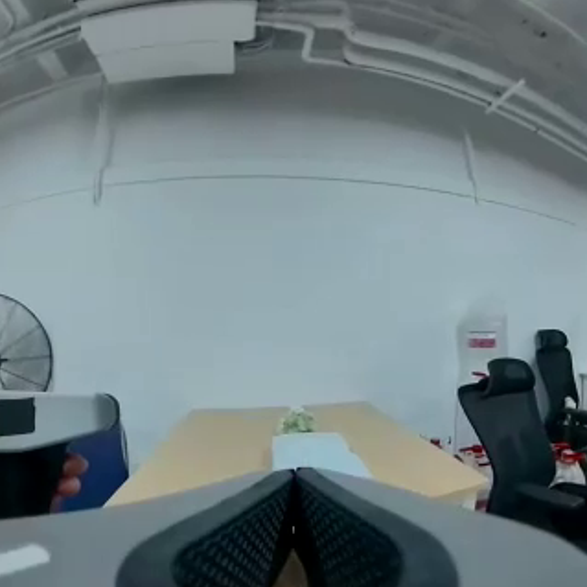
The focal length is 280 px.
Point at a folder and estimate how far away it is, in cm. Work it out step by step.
Position in the image: (317, 453)
Edge pixels: (272, 448), (360, 456)
Size in pixels = √((360 - 272)² + (456 - 448)²) = 88 px
Actual size ≈ 26.4 cm
Depth = focal length × actual size / size in pixels = 280 × 26.4 / 88 = 84.0 cm
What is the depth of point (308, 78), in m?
1.61
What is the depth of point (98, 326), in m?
1.43
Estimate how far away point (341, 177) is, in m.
1.60
